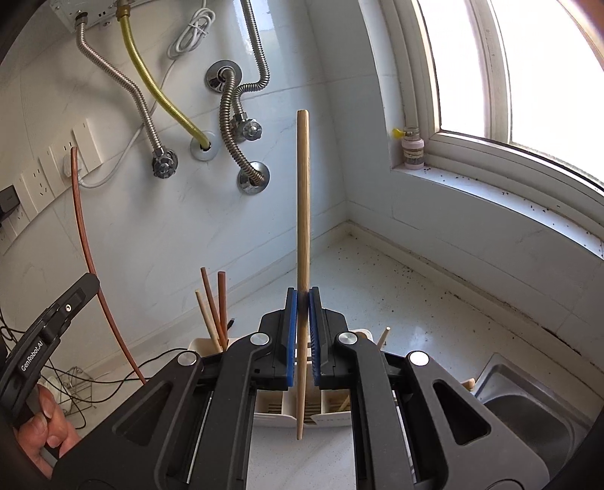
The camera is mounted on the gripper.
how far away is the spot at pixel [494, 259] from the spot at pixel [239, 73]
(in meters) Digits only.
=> 0.537
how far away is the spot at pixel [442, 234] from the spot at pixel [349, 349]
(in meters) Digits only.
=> 0.393
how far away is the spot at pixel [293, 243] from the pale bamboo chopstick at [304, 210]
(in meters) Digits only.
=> 0.435
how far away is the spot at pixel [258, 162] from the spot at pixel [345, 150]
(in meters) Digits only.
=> 0.204
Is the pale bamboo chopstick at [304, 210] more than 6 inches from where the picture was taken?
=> No
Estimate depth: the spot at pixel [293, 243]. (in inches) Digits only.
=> 21.7
